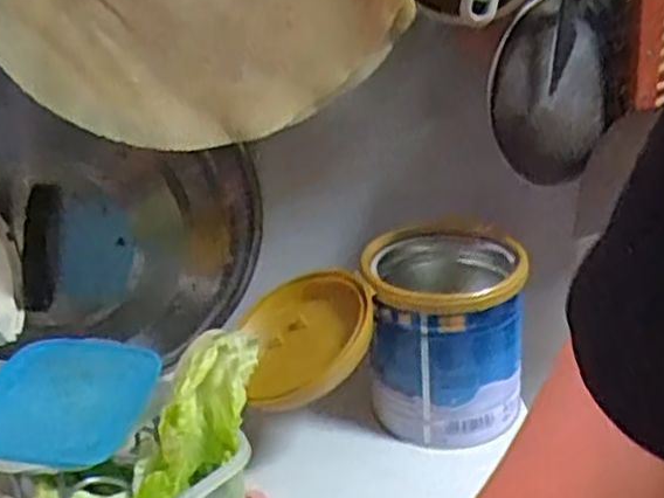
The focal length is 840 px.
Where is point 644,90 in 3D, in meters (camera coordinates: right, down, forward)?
(0.231, -0.117, 0.617)

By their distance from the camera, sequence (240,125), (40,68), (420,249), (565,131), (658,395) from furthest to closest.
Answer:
(420,249) → (565,131) → (240,125) → (40,68) → (658,395)

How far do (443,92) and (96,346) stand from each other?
0.356 meters

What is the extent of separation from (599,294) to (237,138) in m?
0.335

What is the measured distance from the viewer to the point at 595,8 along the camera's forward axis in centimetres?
57.8

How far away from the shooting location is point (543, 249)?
739 millimetres

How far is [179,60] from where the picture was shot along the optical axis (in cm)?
53.6

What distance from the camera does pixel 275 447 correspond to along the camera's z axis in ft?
2.214

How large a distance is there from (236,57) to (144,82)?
0.061 meters

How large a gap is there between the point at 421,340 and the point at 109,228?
0.256m

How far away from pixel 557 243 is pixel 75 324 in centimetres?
41.8

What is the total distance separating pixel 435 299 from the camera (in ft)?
2.008

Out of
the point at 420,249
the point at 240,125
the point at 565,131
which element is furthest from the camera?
the point at 420,249

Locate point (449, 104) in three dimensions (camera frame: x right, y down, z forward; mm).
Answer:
(103, -127, 737)

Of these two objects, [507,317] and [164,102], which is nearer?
[164,102]

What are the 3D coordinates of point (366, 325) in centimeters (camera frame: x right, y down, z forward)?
(2.6, 5.7, 62.0)

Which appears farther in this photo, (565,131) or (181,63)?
(565,131)

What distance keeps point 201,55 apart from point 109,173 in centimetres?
15.1

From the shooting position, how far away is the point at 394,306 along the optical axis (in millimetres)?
630

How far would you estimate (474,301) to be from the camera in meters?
0.607

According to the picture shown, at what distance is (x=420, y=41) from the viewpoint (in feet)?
2.168

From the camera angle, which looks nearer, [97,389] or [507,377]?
[97,389]

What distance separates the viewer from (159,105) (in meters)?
0.543
